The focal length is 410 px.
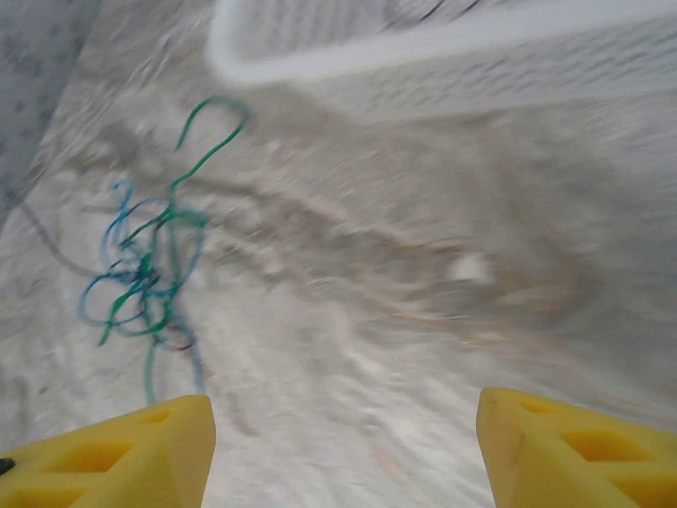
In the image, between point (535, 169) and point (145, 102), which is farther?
point (145, 102)

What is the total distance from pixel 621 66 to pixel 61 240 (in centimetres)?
47.0

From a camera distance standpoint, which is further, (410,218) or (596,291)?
(410,218)

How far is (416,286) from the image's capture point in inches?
9.28

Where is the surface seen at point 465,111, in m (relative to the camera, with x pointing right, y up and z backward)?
(0.074, 0.084, -0.242)

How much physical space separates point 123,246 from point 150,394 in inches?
5.42

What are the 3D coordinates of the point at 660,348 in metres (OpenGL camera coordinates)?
(0.140, -0.041, -0.179)

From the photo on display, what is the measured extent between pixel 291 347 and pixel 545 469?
0.207m

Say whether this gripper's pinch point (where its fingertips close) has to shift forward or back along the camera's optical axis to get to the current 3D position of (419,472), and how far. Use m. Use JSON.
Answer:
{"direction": "forward", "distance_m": 0.113}

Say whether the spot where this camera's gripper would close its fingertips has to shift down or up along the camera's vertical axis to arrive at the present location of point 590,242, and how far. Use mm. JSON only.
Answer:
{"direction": "up", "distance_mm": 41}

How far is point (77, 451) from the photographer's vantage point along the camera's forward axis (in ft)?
0.230

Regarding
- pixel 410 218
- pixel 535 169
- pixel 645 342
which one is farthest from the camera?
pixel 410 218

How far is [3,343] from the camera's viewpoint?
1.325 feet

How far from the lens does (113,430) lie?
0.074 meters

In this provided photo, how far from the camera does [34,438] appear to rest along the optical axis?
344mm

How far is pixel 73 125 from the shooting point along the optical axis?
0.469 m

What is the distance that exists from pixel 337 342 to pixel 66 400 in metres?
0.253

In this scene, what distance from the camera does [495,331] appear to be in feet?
0.689

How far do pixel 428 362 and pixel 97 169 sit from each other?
38.5 centimetres

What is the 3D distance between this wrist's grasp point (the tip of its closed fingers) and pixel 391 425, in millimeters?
140

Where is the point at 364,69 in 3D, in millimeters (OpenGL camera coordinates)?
(10, 74, -164)

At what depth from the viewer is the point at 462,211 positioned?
0.236 meters

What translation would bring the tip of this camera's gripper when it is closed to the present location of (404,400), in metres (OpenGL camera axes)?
(0.033, -0.043, -0.127)

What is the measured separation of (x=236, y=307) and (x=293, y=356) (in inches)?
2.34

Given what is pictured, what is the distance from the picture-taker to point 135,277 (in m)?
0.345

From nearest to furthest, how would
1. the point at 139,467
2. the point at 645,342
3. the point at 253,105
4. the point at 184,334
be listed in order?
the point at 139,467 → the point at 645,342 → the point at 184,334 → the point at 253,105

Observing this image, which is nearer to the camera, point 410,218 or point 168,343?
point 410,218
